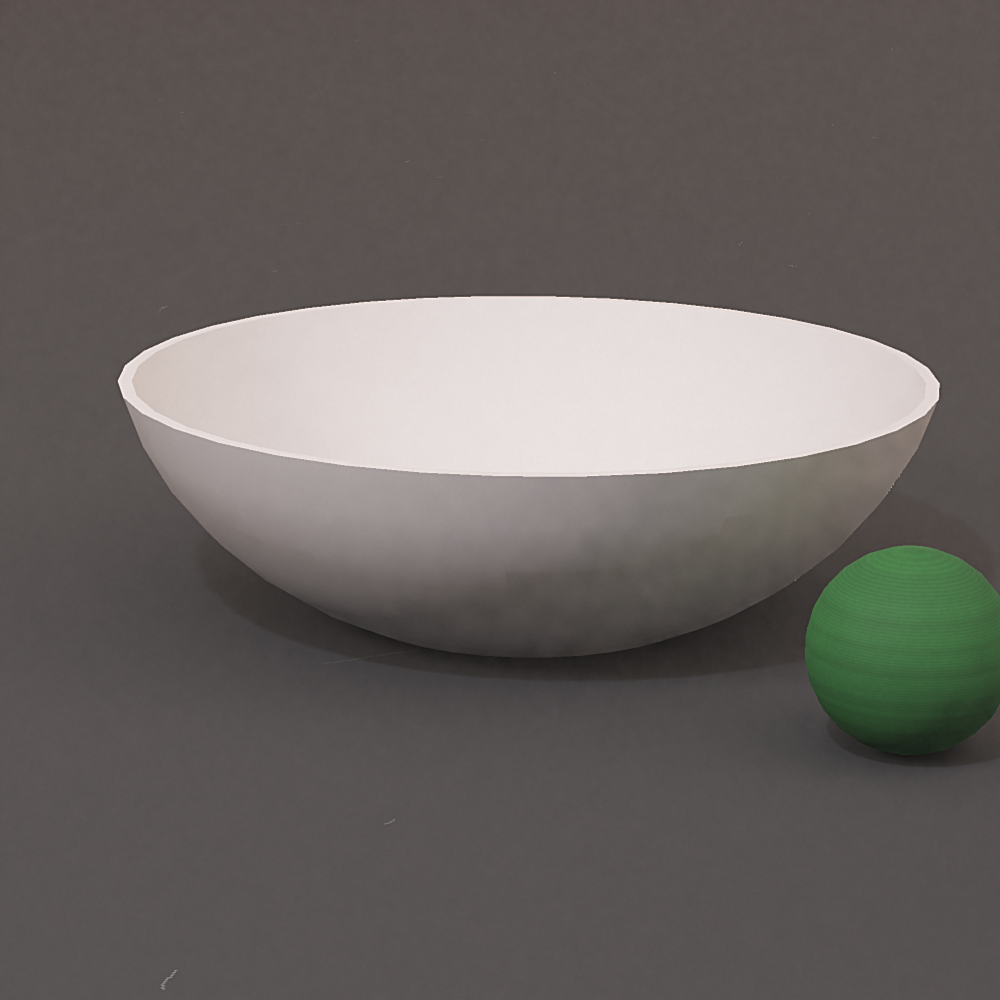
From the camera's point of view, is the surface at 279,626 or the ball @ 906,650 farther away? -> the surface at 279,626
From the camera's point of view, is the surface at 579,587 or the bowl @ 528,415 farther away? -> the bowl @ 528,415
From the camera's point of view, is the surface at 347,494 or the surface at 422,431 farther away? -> the surface at 422,431
